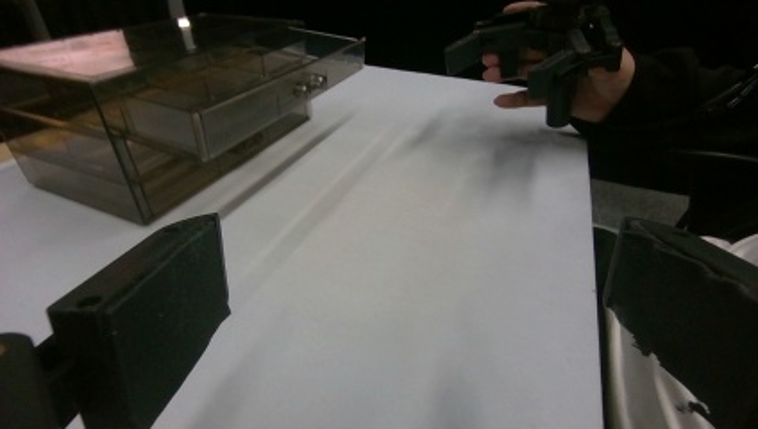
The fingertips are 10.8 centimeters off the table.
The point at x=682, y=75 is 8.2 centimeters above the table.
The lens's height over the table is 18.1 centimeters.
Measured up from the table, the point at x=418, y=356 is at 0.0 centimeters.
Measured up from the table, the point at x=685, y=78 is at 8.0 centimeters.
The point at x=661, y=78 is 7.9 centimeters above the table.
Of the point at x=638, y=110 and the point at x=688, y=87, the point at x=638, y=110 is lower.
